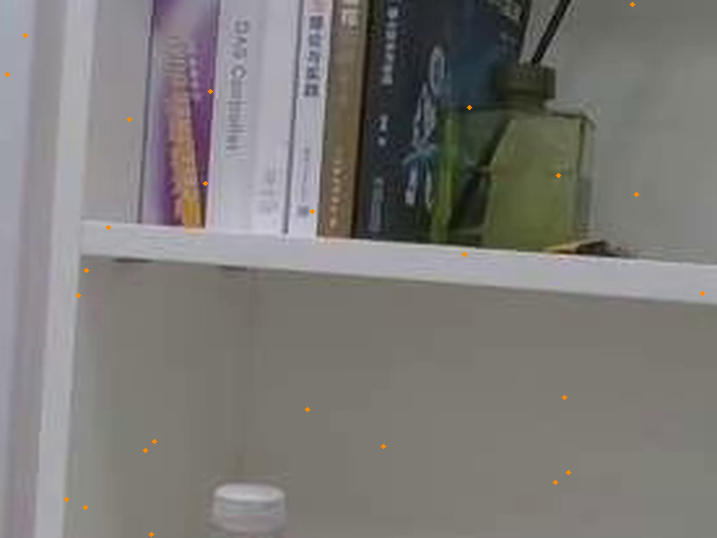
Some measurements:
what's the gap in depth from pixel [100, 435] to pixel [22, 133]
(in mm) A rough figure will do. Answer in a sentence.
Depth difference is 268 millimeters.
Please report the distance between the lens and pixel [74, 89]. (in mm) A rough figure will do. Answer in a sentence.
Pixel [74, 89] sits about 571 millimeters away.
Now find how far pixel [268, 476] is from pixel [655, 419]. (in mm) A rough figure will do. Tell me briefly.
approx 295 millimeters
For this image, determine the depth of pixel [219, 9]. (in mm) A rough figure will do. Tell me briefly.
Roughly 615 millimeters from the viewpoint.
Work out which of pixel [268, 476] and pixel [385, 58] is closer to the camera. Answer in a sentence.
Pixel [385, 58] is closest.
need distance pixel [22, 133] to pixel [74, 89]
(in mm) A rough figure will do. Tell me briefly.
Approximately 318 millimeters.
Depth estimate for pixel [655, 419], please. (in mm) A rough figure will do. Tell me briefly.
Looks like 702 millimeters.
